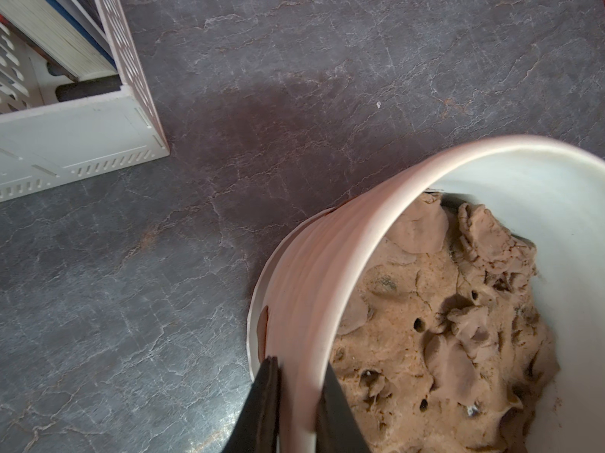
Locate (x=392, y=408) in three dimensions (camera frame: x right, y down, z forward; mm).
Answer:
(49, 94, 142)

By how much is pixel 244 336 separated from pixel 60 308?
14.9 cm

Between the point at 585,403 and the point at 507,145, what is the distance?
0.177 meters

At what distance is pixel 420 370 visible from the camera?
0.151 m

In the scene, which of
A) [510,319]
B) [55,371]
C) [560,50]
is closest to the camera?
[510,319]

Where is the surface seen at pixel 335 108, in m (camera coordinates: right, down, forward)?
(0.036, -0.121, 0.280)

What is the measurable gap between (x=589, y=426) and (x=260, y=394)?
21.4 cm

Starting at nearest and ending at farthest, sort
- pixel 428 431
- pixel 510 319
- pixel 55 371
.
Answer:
pixel 428 431
pixel 510 319
pixel 55 371

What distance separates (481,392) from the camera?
0.519 feet

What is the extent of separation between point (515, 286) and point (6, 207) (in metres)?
0.380

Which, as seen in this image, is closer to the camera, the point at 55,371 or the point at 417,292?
the point at 417,292

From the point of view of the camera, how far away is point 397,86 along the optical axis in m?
0.304

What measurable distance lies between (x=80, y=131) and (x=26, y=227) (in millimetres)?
107

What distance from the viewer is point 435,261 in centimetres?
16.5

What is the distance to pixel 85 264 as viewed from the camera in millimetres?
207

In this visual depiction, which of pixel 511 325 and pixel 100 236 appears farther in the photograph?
pixel 100 236

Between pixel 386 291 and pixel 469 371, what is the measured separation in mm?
66

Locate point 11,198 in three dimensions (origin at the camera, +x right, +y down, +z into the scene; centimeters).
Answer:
(-23.3, -2.1, 19.7)

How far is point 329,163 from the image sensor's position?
27.1cm

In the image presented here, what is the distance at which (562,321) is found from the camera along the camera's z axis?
174 mm

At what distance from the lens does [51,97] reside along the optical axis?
20.9 cm

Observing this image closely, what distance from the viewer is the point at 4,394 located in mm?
185

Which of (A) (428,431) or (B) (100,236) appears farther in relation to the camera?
(B) (100,236)
